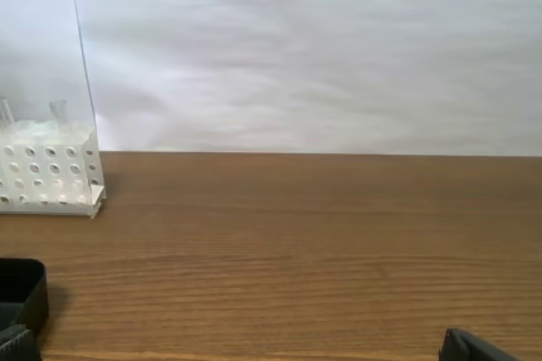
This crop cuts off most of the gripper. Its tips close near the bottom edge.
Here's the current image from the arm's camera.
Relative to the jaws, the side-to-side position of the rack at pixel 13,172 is 27 cm left.
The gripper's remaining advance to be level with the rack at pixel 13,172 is 32 cm.
